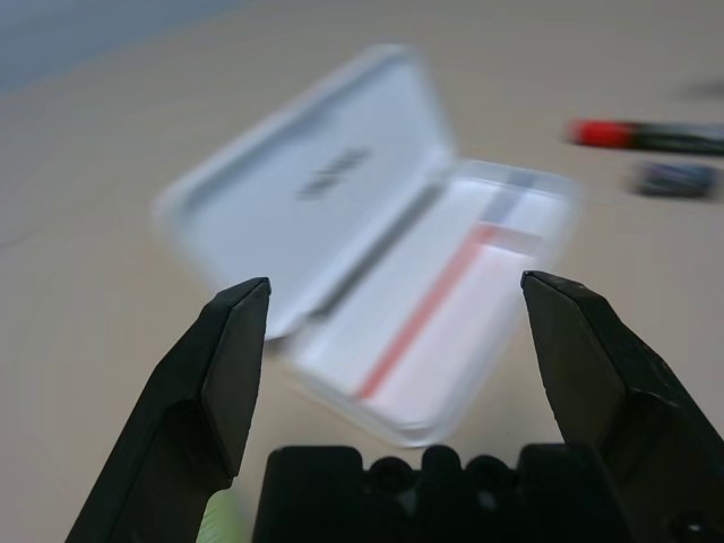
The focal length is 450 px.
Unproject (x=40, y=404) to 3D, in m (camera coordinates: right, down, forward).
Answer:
(-0.181, 0.074, 0.248)

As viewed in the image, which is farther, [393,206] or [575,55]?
[575,55]

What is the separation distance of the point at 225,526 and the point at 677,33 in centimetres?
65.7

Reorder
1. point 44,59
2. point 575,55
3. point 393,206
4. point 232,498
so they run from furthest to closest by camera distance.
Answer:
point 44,59 > point 575,55 > point 393,206 > point 232,498

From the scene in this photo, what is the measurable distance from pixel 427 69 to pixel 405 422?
46.3cm

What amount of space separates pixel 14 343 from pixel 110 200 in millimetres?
169

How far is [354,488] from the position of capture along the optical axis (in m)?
0.061

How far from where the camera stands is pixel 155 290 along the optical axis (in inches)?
12.11

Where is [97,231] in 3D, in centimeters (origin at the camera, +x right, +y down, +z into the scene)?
(-22.5, -3.5, 37.6)

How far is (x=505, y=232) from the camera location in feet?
0.980

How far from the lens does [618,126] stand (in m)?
0.354

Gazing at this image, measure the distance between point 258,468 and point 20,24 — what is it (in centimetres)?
85.8

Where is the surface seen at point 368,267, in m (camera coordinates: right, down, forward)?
(0.004, -0.003, 0.292)

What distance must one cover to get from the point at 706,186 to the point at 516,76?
0.255 meters

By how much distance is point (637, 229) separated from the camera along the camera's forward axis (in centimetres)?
28.1

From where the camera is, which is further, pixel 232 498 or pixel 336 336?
pixel 336 336

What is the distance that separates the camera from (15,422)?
24.2 centimetres

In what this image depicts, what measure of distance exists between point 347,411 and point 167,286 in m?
0.166

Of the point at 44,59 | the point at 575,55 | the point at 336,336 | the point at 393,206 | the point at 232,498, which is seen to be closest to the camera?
the point at 232,498

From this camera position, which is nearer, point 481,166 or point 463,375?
point 463,375

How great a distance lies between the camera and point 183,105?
567 mm

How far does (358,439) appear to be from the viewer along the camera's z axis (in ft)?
0.676

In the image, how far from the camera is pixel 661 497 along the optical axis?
0.070 meters
